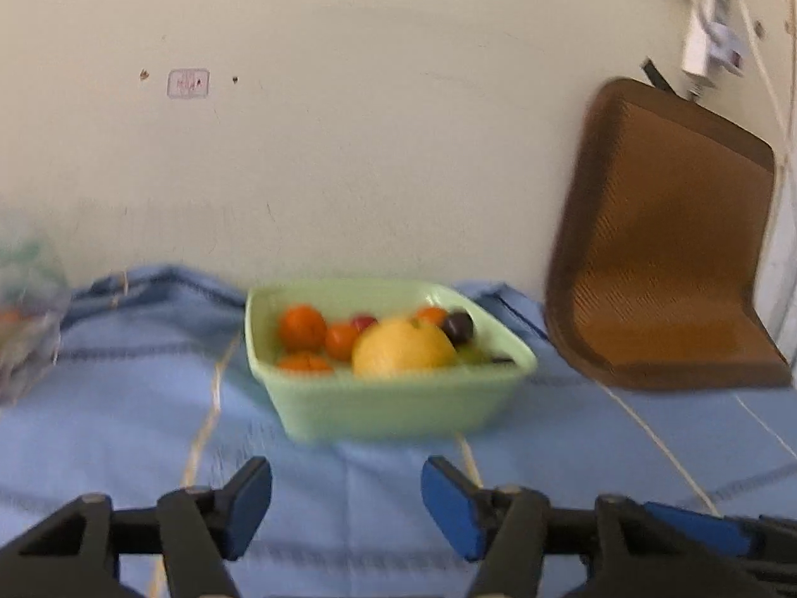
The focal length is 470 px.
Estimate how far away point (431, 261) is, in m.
0.424
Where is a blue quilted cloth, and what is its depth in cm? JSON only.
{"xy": [150, 401], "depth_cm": 28.6}
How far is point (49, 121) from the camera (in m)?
0.304
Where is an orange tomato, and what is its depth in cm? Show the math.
Location: (301, 326)
Opposite edges: (278, 328), (326, 328)
Size in the image = 326 - 278 = 48 px
Actual size: about 3.6 cm
Distance = focal length * actual size / size in the image = 470 * 3.6 / 48 = 35.2 cm
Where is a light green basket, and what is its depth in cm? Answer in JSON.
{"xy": [448, 401], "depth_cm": 25.8}
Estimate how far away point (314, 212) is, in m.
0.387
